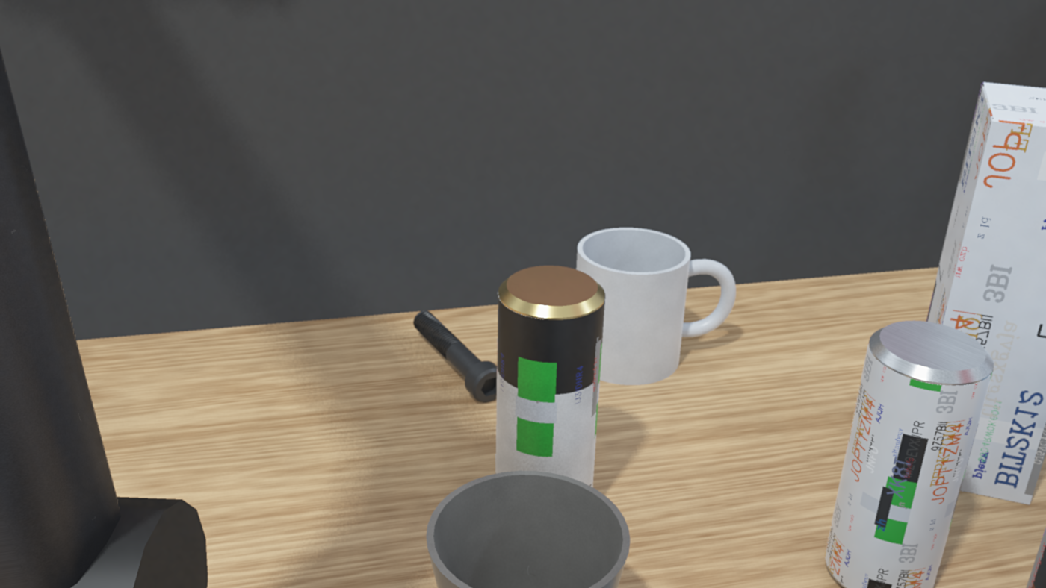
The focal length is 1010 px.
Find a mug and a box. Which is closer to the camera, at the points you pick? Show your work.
Mug: at (647, 301), depth: about 63.8 cm
Box: at (1002, 284), depth: about 51.5 cm
Depths: 51.5 < 63.8
Closer to the camera: box
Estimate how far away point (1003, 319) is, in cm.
52.2
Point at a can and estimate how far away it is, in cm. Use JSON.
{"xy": [906, 454], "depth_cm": 44.8}
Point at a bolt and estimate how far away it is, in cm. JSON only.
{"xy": [459, 357], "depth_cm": 65.7}
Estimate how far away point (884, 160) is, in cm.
94.5
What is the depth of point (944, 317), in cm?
53.3
